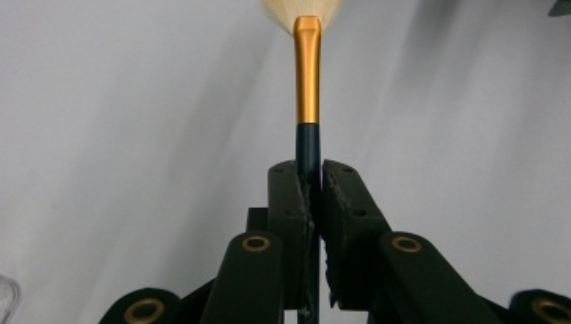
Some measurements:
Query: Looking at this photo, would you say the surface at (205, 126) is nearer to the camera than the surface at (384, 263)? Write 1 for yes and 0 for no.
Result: 0
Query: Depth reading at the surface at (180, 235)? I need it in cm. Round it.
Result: around 17 cm
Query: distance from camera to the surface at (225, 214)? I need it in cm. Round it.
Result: around 18 cm
